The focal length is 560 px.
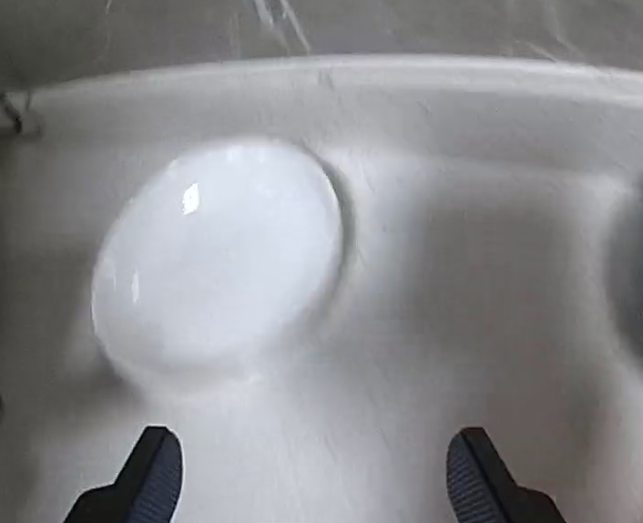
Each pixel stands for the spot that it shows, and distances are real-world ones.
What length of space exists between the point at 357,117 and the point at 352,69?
2.7 cm

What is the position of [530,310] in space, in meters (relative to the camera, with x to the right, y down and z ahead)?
(0.090, 0.020, 0.228)

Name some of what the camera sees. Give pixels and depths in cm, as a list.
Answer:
- small white plate (218, 271): 29.8 cm

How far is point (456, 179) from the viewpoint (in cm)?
27.5

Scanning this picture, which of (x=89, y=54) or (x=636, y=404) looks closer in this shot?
(x=636, y=404)

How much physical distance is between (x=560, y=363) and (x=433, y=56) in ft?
0.476

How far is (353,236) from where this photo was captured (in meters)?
0.280

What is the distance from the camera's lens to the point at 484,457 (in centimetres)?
9.7

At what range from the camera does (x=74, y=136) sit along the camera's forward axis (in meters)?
0.399

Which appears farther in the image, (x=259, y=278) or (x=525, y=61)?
(x=259, y=278)

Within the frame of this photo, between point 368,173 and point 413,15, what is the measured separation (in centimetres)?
9.7

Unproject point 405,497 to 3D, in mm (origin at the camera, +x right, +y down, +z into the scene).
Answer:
(34, 94, 207)

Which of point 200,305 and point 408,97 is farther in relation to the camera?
point 200,305

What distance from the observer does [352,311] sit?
259 mm

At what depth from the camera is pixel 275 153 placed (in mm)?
314

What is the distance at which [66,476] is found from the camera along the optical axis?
26.5cm

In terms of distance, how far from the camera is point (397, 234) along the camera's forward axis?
0.271 metres
